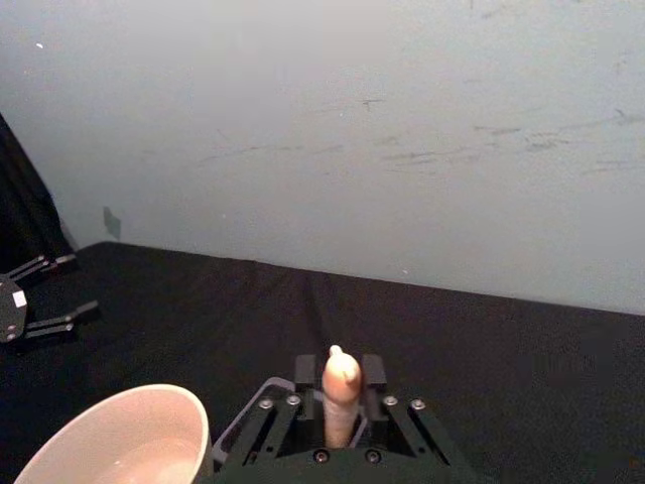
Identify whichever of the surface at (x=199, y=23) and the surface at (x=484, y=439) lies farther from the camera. the surface at (x=199, y=23)
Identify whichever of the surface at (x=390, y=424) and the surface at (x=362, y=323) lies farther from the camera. the surface at (x=362, y=323)
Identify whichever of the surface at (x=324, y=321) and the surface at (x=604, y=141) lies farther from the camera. the surface at (x=324, y=321)
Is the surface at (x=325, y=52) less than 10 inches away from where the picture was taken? no
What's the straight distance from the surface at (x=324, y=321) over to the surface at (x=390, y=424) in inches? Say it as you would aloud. thirteen inches
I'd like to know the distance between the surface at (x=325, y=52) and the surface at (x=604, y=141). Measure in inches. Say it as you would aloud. ten inches
